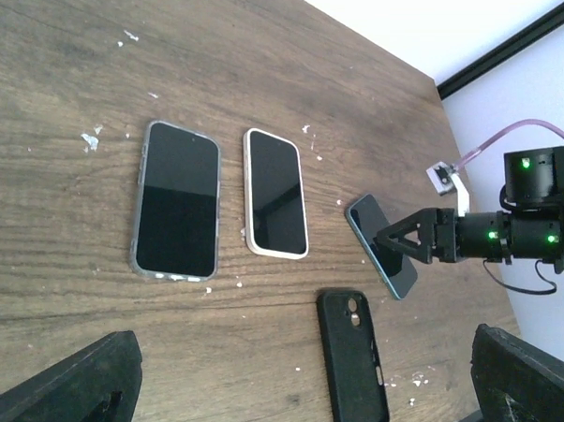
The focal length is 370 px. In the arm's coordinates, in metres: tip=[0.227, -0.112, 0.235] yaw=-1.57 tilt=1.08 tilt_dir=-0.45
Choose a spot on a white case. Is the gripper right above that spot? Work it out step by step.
White case: pixel (253, 246)
Where the gripper would land: (98, 388)
Offset right in the picture ~ 0.111 m
Offset up in the picture ~ 0.133 m
Picture right, in the arm's axes = (cos(yaw), sin(yaw)) = (cos(-1.57), sin(-1.57)) = (0.001, -1.000)
Picture up, in the arm's axes = (-sin(yaw), cos(yaw)) = (1.000, 0.001)
Move = offset right * picture right + offset up * picture up = 0.111 * (0.001, -1.000) + 0.133 * (1.000, 0.001) = (0.133, -0.111) m
Goal = tip + move = (0.227, -0.112) + (0.133, -0.111) = (0.360, -0.223) m
Length of the move = sqrt(0.133**2 + (-0.111)**2) = 0.173 m
Lined up (within 0.02 m)? 0.173 >= 0.02, so no
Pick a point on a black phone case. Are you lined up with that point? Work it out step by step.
Black phone case: pixel (357, 391)
Where the gripper would land: (98, 388)
Offset right in the picture ~ 0.255 m
Offset up in the picture ~ 0.003 m
Picture right, in the arm's axes = (cos(yaw), sin(yaw)) = (cos(-1.57), sin(-1.57)) = (0.001, -1.000)
Picture up, in the arm's axes = (-sin(yaw), cos(yaw)) = (1.000, 0.001)
Move = offset right * picture right + offset up * picture up = 0.255 * (0.001, -1.000) + 0.003 * (1.000, 0.001) = (0.003, -0.255) m
Goal = tip + move = (0.227, -0.112) + (0.003, -0.255) = (0.230, -0.367) m
Length of the move = sqrt(0.003**2 + (-0.255)**2) = 0.255 m
Lined up (within 0.02 m)? 0.255 >= 0.02, so no
